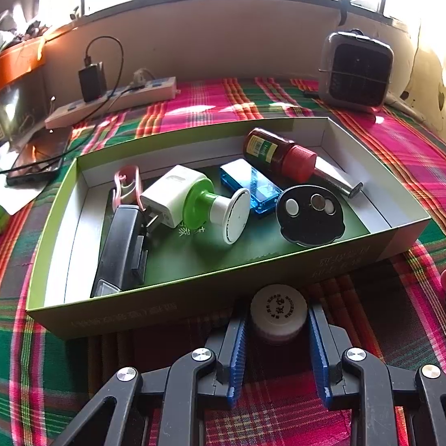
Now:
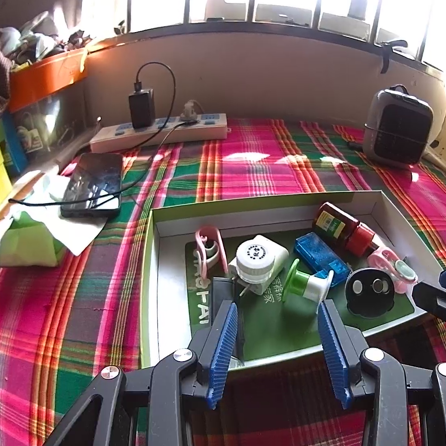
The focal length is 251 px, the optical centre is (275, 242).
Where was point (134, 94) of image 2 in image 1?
[84, 69]
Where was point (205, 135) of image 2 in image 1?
[152, 97]
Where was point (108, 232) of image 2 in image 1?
[46, 194]
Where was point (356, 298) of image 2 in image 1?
[291, 221]
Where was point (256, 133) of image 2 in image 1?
[206, 91]
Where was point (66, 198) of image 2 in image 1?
[12, 168]
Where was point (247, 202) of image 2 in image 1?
[170, 137]
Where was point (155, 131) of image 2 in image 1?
[104, 100]
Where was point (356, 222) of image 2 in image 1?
[291, 143]
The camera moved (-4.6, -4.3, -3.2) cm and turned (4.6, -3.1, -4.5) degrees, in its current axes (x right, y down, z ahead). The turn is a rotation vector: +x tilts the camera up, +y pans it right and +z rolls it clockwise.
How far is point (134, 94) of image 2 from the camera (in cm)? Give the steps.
Match in image 1: (84, 69)
Lens distortion: too large to triangulate
Depth: about 31.7 cm
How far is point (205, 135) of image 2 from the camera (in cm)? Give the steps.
Match in image 1: (152, 97)
Lens distortion: too large to triangulate
Depth: about 38.2 cm
